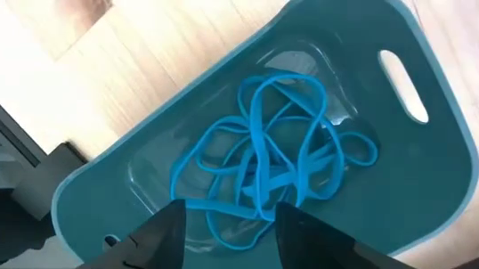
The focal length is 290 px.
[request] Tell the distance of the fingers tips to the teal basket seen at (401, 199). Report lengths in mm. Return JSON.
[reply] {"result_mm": 77}
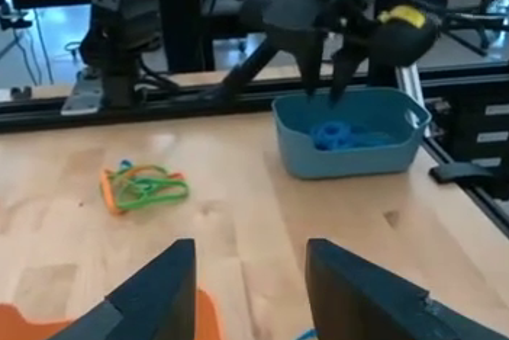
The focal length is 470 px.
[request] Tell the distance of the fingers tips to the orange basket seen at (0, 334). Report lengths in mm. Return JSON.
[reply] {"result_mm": 245}
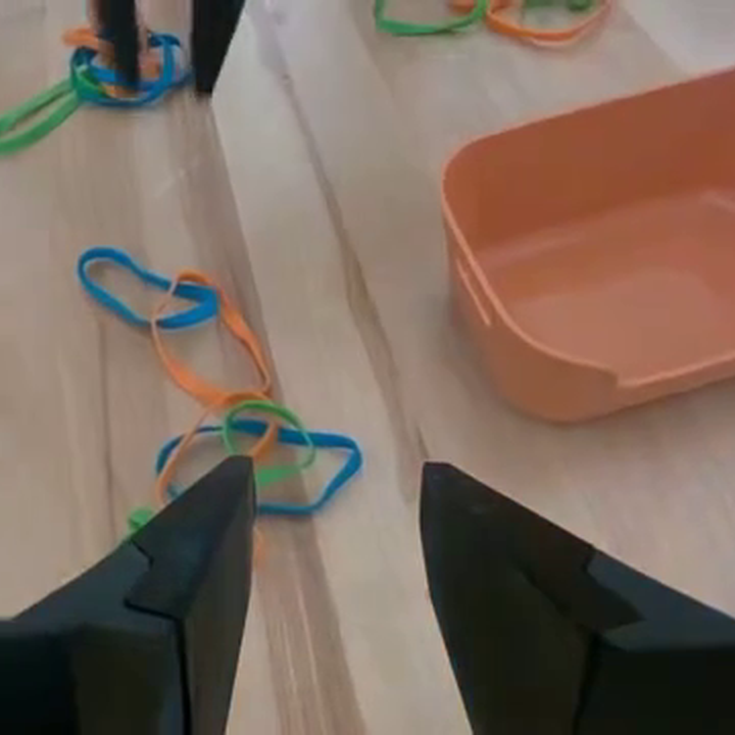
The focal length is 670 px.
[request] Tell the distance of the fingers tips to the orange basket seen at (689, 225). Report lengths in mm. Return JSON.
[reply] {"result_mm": 248}
